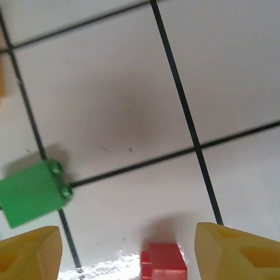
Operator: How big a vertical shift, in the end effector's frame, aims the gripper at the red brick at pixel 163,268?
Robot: down 4.6 cm
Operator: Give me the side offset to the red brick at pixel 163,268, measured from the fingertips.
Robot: right 2.1 cm
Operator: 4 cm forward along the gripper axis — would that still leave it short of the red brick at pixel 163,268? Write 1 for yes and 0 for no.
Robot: 0
